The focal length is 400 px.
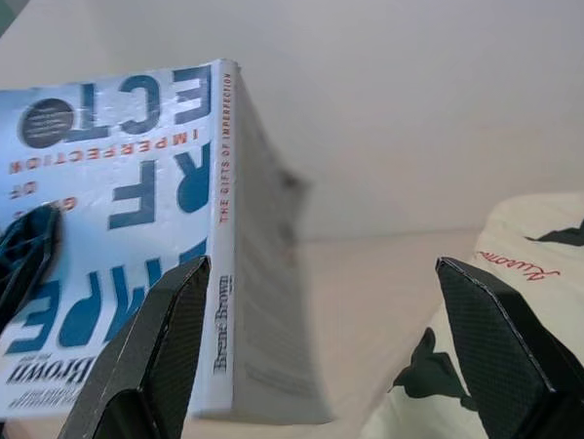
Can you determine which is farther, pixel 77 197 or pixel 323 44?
pixel 323 44

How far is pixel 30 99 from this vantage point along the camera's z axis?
0.701ft

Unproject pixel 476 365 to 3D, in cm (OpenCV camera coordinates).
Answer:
(4.3, 3.4, 9.2)

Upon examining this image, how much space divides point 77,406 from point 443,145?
35.47 inches

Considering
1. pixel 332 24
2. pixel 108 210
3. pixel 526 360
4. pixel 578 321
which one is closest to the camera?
pixel 526 360

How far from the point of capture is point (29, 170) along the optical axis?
20.8 centimetres

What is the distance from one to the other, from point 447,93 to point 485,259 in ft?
1.181

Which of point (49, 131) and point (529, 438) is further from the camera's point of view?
point (49, 131)

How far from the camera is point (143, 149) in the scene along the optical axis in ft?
0.682

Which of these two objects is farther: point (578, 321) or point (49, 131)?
point (578, 321)

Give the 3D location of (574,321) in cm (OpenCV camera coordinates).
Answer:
(35.3, 12.7, 49.3)

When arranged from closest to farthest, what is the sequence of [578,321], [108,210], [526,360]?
[526,360]
[108,210]
[578,321]

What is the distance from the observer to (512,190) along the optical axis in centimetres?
81.8

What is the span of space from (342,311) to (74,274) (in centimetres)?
69.4

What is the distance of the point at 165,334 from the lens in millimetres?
76

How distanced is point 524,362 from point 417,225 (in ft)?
3.017

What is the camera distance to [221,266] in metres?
0.171

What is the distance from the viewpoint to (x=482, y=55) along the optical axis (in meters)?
0.807

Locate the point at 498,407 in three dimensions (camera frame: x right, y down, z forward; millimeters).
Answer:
(43, 39, 82)

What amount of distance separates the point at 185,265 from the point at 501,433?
8.1cm

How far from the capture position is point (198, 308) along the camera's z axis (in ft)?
0.320

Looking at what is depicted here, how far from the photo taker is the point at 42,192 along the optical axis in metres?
0.206

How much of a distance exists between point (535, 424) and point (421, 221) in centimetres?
91.4
